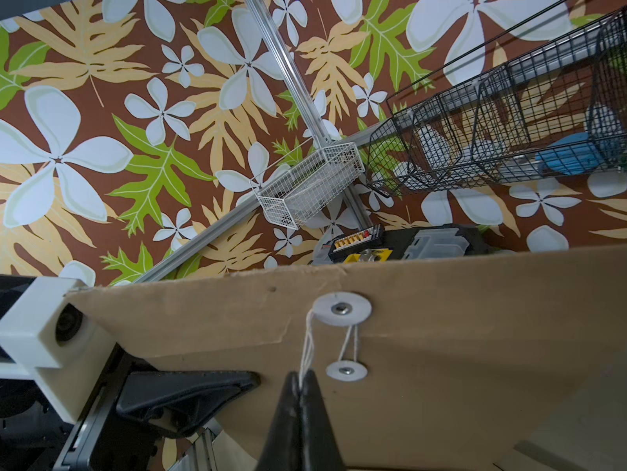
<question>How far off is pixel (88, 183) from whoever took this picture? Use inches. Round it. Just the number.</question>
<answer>21</answer>
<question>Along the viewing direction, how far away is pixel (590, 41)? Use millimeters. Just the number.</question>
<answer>337</answer>
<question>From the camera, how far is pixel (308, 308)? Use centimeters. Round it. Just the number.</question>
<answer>11</answer>
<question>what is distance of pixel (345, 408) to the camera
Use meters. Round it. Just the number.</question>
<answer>0.19</answer>
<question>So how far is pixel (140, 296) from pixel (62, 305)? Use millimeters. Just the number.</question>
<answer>43</answer>
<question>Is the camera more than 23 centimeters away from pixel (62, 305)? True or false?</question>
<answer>False.</answer>
